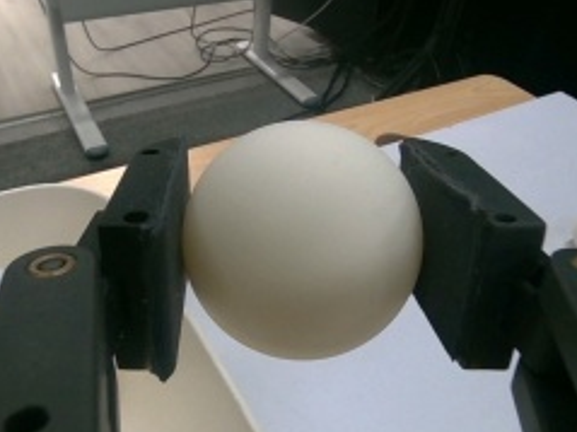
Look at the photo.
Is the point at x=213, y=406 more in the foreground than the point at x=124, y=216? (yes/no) No.
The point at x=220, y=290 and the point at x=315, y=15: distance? That's roughly 2131 millimetres.
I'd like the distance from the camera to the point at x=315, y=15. 2070 millimetres from the camera.
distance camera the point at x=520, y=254 84 millimetres, roughly.
